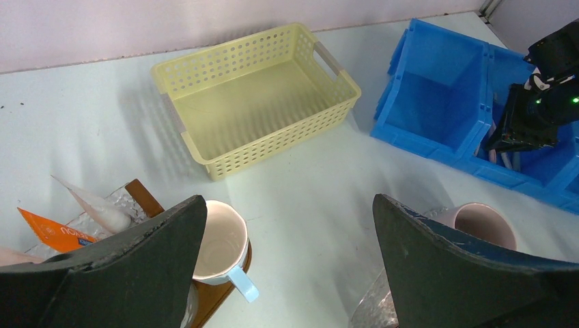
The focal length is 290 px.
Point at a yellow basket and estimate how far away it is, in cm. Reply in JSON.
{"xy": [256, 97], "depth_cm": 57.2}
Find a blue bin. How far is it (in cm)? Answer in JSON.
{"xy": [433, 111], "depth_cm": 60.3}
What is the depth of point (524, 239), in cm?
49.2
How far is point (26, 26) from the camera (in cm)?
50.1
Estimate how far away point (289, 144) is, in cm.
51.3
